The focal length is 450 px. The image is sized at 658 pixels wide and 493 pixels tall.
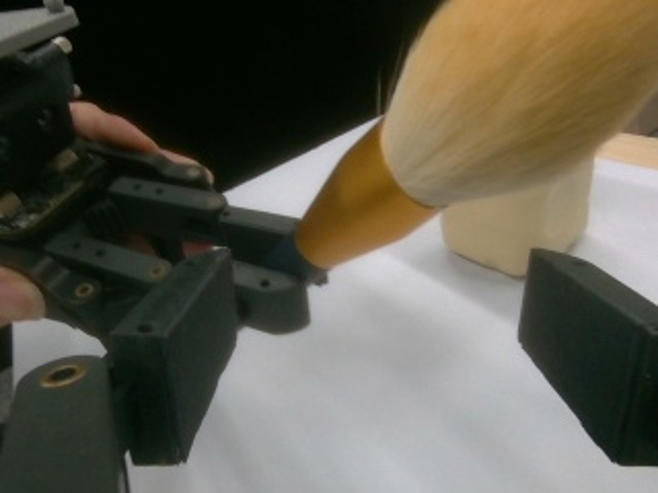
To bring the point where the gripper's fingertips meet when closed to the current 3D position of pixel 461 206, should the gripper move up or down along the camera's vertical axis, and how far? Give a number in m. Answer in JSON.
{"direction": "up", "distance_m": 0.032}

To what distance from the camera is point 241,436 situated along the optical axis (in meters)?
0.250

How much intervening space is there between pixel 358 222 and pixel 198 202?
8.5 centimetres

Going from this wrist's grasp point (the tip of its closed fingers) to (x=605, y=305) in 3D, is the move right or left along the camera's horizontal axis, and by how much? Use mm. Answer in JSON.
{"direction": "right", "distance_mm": 35}

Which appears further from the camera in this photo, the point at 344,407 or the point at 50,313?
the point at 344,407

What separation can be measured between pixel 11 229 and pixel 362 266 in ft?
0.804

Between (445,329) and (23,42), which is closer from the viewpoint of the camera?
(23,42)

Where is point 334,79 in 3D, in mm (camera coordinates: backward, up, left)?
(-1036, 389, -13)

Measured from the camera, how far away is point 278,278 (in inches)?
5.50

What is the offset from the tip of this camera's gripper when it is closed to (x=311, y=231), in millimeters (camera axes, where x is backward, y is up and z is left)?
(-14, 11, 16)

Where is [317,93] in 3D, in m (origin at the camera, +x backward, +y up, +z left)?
(-1.028, 0.352, 0.025)

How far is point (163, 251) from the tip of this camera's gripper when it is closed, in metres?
0.103

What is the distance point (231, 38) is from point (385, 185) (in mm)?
893

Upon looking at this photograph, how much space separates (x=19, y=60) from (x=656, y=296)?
33.8cm

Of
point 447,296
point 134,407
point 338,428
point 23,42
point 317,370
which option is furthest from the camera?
point 447,296

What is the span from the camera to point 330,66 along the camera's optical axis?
40.03 inches

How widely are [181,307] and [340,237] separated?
5.1 cm

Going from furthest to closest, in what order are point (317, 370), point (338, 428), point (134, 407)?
1. point (317, 370)
2. point (338, 428)
3. point (134, 407)

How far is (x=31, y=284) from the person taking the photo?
14.0 centimetres

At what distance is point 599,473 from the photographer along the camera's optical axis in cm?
19.3

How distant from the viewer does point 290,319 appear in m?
0.139

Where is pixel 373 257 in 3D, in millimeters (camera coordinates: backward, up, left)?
(-360, -9, -36)

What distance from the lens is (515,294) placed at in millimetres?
292

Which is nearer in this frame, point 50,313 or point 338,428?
point 50,313

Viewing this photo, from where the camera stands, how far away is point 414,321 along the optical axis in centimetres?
29.3

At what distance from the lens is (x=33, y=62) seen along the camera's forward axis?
15.5cm
